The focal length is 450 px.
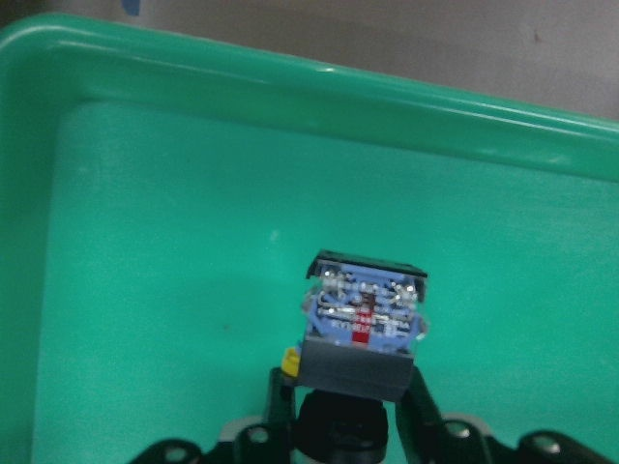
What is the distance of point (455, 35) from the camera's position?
0.647 feet

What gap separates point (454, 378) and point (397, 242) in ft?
0.23

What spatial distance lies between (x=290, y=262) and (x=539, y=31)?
155 mm

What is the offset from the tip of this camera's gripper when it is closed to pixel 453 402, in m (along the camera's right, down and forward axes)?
(0.054, 0.022, 0.050)

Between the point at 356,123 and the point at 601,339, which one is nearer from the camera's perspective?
the point at 356,123

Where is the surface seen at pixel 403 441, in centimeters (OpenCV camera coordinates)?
(2.9, 6.7, 14.3)

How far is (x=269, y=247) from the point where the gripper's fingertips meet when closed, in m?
0.06

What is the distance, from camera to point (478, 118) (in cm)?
18.1

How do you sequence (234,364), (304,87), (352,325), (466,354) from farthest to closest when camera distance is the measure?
(466,354) > (234,364) > (304,87) > (352,325)

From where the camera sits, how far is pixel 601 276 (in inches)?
8.71

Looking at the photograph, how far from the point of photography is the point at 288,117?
0.575 ft

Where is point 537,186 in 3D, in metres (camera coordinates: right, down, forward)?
(0.105, -0.021, 0.209)

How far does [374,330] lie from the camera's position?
134 millimetres

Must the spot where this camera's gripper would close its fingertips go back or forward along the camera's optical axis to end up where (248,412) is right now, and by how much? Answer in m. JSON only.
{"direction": "forward", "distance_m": 0.030}

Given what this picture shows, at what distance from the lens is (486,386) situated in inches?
8.39

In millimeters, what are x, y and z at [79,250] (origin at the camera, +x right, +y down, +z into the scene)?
(-87, 7, 170)

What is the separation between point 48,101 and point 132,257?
0.06 meters

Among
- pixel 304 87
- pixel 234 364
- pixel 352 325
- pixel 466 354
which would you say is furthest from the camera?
pixel 466 354

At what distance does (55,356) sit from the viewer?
0.17 metres

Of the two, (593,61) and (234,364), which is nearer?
(234,364)

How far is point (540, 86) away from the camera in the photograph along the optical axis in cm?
20.8

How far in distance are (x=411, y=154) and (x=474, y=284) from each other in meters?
0.07

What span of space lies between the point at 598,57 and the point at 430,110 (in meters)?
0.10

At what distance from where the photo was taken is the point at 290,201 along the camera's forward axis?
0.607 ft

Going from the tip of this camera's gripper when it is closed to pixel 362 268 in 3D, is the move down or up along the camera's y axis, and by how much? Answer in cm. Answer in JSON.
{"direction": "up", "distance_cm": 4.7}

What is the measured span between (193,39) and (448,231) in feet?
0.43
